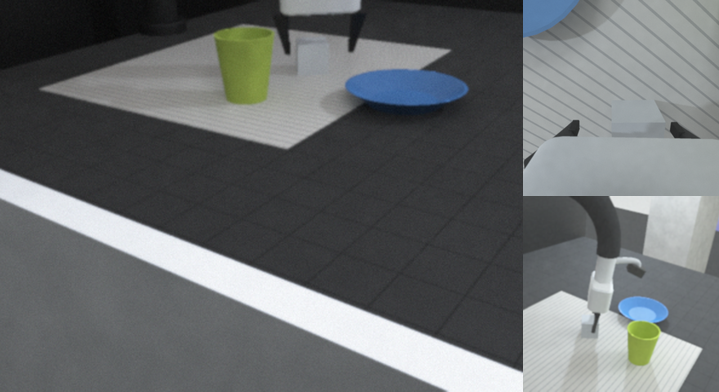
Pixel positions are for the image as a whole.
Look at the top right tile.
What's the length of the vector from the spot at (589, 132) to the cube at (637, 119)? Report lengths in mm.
roughly 72 millimetres
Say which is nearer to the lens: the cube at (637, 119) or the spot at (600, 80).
the cube at (637, 119)
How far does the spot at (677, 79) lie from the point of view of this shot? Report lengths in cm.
roughly 17.8 centimetres
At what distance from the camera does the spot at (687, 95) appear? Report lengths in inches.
roughly 7.3 inches
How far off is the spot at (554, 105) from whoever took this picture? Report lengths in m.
roughly 0.183 metres
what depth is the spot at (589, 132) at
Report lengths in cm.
roughly 19.8 centimetres
